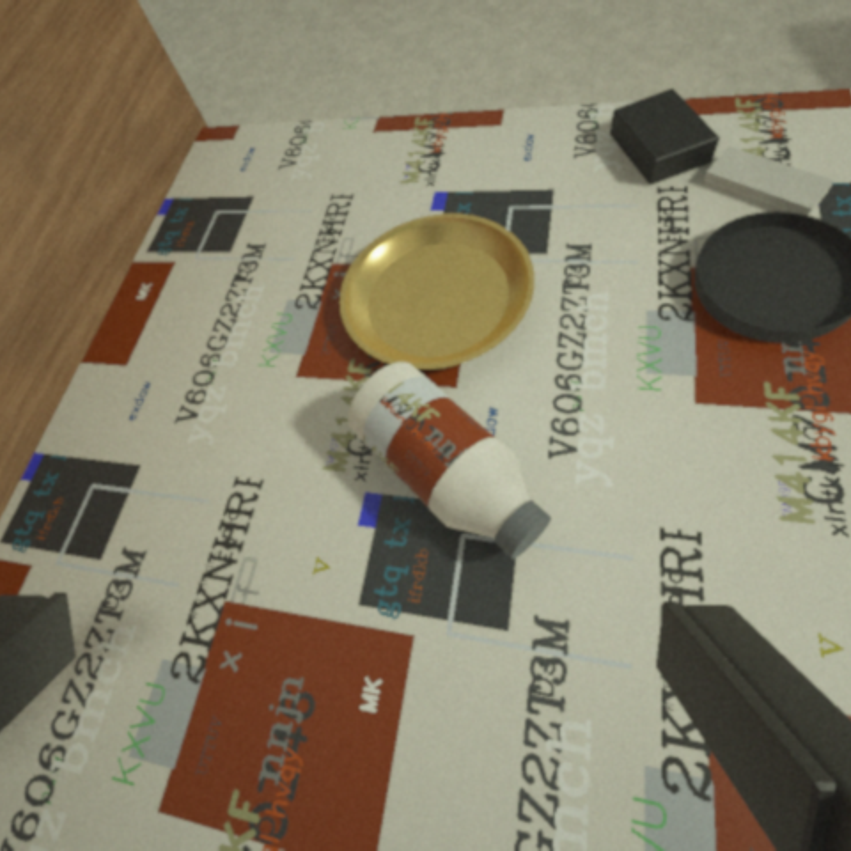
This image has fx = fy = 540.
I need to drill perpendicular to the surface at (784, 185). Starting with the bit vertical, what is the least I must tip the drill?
About 0°
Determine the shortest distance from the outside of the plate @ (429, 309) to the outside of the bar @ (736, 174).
About 146 millimeters
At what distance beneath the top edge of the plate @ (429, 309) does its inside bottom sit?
About 13 millimeters
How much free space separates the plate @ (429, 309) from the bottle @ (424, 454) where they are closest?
About 10 millimeters
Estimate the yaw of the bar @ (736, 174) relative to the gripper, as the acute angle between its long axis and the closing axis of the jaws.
About 41°
